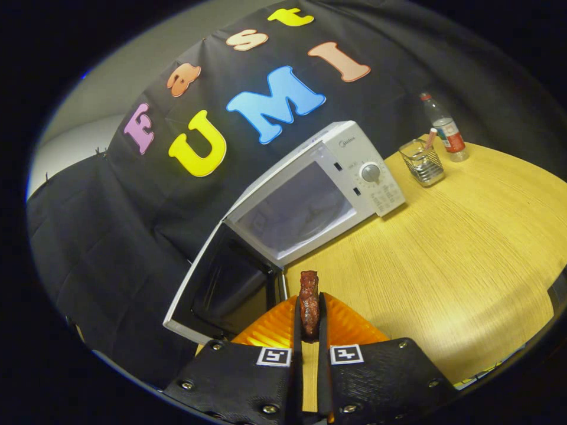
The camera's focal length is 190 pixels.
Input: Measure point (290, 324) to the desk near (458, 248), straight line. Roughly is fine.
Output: Somewhere around 28 centimeters.
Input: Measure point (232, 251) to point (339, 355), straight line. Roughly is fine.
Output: Somewhere around 34 centimeters.
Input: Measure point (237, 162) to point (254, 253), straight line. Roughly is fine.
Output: Somewhere around 54 centimeters.
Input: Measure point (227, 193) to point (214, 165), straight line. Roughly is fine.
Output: Somewhere around 16 centimeters.
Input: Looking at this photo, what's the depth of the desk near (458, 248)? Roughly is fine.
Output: I'd estimate 20 centimeters.
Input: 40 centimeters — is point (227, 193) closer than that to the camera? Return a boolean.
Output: False
